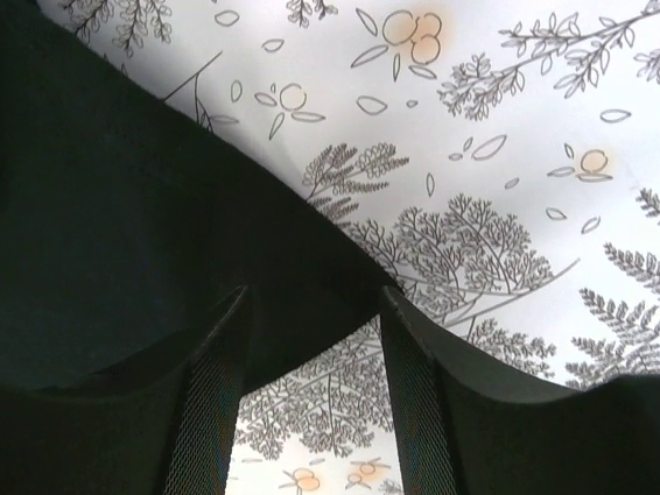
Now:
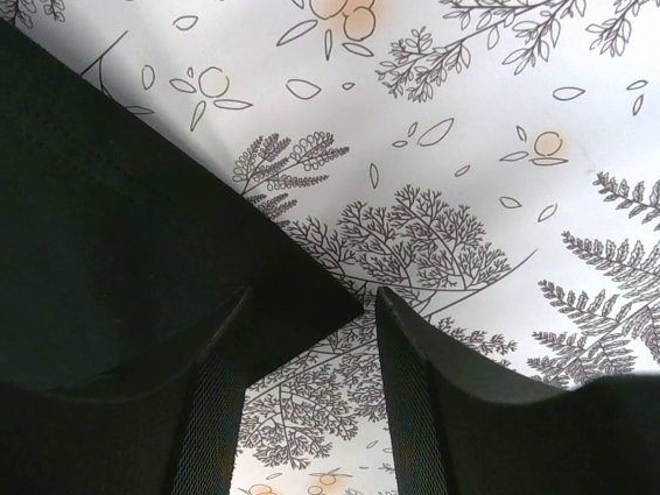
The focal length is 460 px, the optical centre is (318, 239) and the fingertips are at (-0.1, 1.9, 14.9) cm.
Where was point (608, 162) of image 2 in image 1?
[651, 180]
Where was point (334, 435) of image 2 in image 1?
[376, 425]
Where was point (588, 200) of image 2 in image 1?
[630, 215]
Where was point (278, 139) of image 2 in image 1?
[345, 148]
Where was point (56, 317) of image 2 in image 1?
[136, 299]
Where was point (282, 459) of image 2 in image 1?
[326, 446]
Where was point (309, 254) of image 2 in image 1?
[367, 254]
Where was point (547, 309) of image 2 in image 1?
[587, 316]
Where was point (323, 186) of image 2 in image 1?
[383, 193]
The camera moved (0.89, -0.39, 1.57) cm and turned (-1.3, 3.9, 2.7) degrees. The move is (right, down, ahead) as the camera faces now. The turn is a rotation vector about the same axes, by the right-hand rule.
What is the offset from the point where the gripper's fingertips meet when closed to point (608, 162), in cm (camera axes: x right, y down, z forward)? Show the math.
Same point in image 1: (651, 180)
Lens distortion: small
Without the rotation = (651, 180) rotated by (1.3, -3.9, -2.7) degrees = (603, 158)
Shift in x = 603 - 608 = -5 px, too small to triangulate
Depth by eye ≈ 13.1 cm
Right of the camera = (x - centre x) × depth / focal length = (608 - 318) × 13.1 / 460 = 8.3 cm
Down from the camera = (y - centre y) × depth / focal length = (162 - 239) × 13.1 / 460 = -2.2 cm
Offset = (right, down, depth) - fingertips = (8.3, -2.2, 13.1) - (-0.1, 1.9, 14.9) = (8.4, -4.1, -1.8) cm
Between the fingers? no
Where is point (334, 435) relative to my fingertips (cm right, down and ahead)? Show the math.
Same point in image 1: (376, 425)
Lens distortion: small
Without the rotation = (376, 425) rotated by (1.3, -3.9, -2.7) degrees = (352, 410)
Shift in y = 410 - 435 = -25 px
Pixels from centre = 410 - 239 = 171 px
Depth = (focal length × move down - pixels from centre × move ahead) / shift = (460 × (-0.39) - 171 × 1.57) / (-25) = (-179.4 - 268.47) / (-25) = -447.87 / (-25) = 17.9 cm
Right of the camera = (x - centre x) × depth / focal length = (334 - 318) × 17.9 / 460 = 0.6 cm
Down from the camera = (y - centre y) × depth / focal length = (435 - 239) × 17.9 / 460 = 7.6 cm
Offset = (right, down, depth) - fingertips = (0.6, 7.6, 17.9) - (-0.1, 1.9, 14.9) = (0.7, 5.7, 3.0) cm
Between the fingers? no
